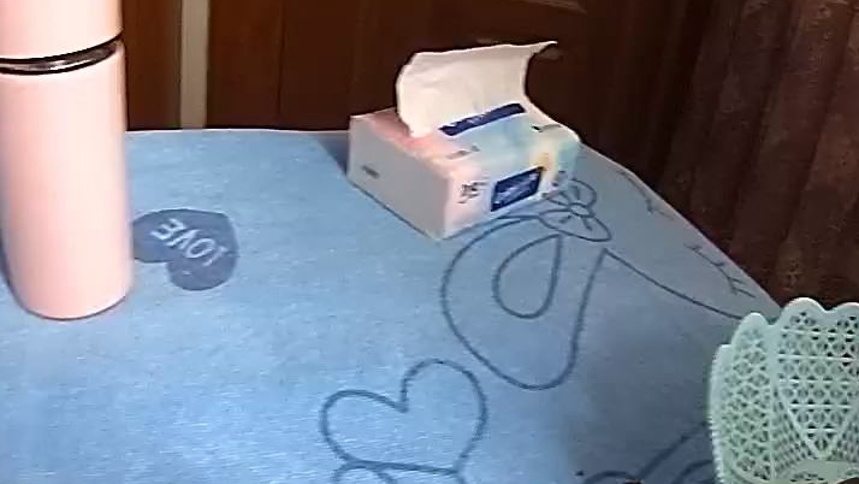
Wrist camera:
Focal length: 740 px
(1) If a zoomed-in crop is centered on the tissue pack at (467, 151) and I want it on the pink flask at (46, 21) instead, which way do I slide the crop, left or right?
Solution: Left.
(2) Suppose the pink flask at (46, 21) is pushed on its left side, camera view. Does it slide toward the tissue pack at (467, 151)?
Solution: Yes.
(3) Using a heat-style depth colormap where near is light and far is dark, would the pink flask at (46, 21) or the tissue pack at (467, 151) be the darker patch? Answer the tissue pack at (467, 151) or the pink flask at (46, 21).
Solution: The tissue pack.
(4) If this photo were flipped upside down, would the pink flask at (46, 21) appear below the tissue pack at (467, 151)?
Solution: Yes.
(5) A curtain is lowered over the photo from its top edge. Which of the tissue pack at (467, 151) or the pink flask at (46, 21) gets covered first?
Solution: The pink flask.
